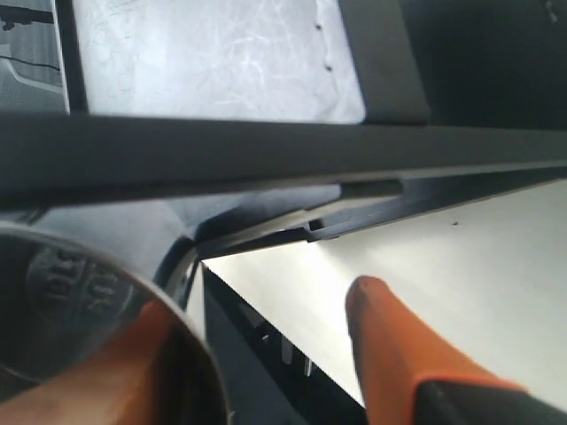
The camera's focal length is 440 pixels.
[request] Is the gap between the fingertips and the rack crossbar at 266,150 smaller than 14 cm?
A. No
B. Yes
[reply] B
